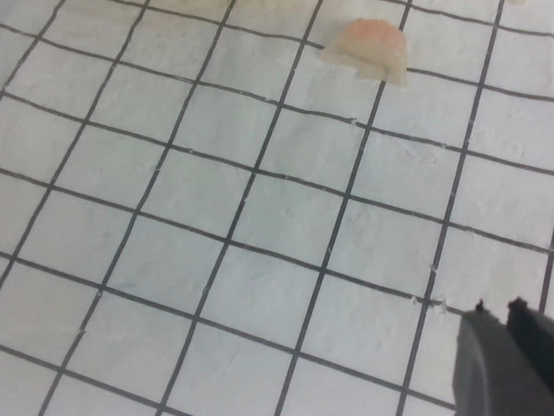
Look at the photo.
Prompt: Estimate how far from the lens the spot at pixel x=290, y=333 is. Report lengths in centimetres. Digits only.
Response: 25.1

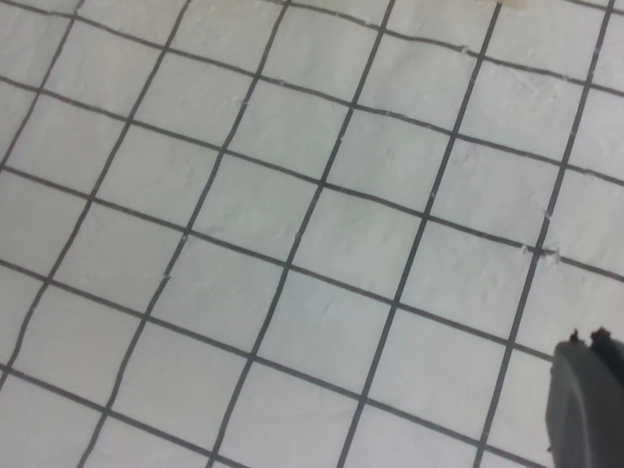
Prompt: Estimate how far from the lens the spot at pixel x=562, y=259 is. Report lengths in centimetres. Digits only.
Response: 23.3

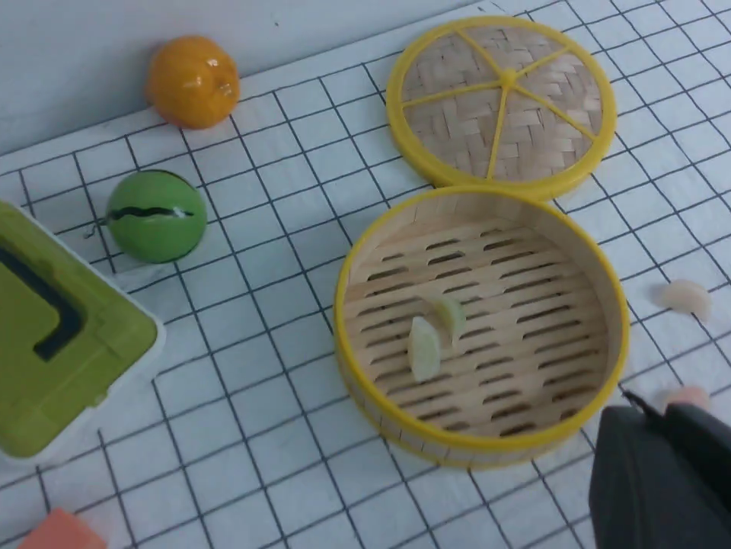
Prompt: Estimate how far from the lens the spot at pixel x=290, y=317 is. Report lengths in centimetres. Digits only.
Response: 56.7

